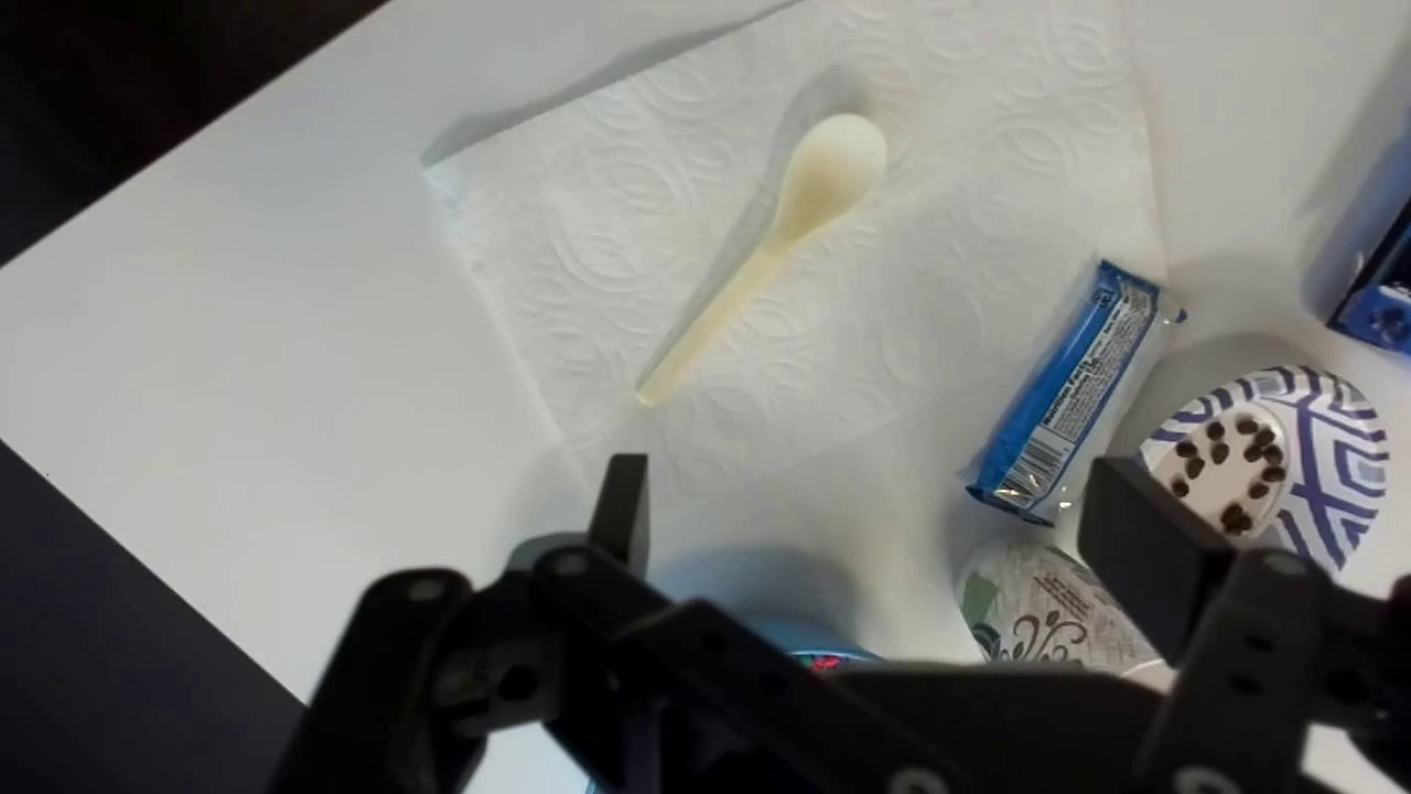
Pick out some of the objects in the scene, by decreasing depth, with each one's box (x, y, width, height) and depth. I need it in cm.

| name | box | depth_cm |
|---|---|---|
| blue patterned paper bowl | [1139, 366, 250, 205] | 41.3 |
| blue snack bar | [967, 260, 217, 266] | 37.2 |
| floral paper cup | [959, 539, 200, 136] | 36.3 |
| white plastic spoon | [637, 114, 250, 292] | 32.4 |
| white paper towel | [428, 0, 736, 506] | 31.9 |

